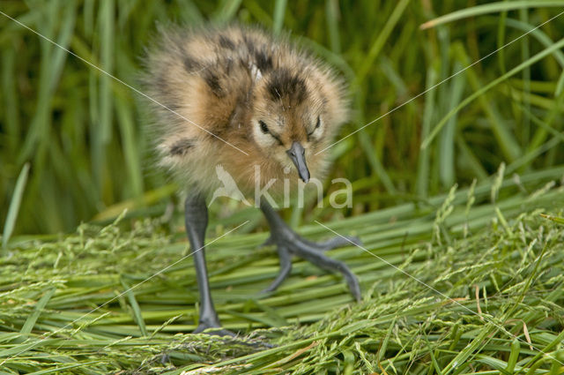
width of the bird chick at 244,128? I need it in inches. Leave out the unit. 2.3
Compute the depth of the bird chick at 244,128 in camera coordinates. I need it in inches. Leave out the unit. 12.3
